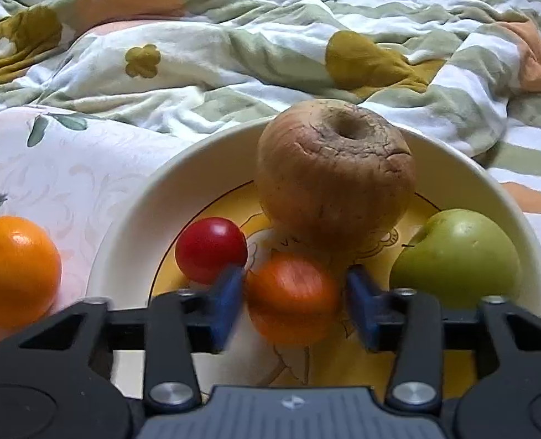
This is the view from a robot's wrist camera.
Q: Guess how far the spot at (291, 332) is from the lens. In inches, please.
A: About 5 inches
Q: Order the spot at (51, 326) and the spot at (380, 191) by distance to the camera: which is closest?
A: The spot at (51, 326)
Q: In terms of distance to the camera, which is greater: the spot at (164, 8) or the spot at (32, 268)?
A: The spot at (164, 8)
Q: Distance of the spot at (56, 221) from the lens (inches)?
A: About 9 inches
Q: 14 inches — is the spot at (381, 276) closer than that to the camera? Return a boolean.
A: True
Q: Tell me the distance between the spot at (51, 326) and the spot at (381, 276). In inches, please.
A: About 6 inches
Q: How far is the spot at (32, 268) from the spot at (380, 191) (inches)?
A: About 6 inches
